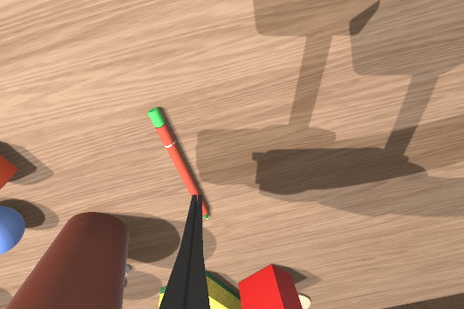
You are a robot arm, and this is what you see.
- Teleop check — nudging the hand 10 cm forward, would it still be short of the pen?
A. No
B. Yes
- A.
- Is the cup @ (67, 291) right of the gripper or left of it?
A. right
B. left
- B.
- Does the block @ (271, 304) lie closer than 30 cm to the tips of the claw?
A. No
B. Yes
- B.
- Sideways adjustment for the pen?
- Left: 2.0 cm.
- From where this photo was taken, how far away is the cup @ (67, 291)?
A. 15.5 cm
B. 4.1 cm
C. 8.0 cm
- A.
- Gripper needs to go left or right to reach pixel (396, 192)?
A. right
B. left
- A.
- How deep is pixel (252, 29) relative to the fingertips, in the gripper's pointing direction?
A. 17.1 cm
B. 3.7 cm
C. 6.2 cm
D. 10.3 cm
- C.
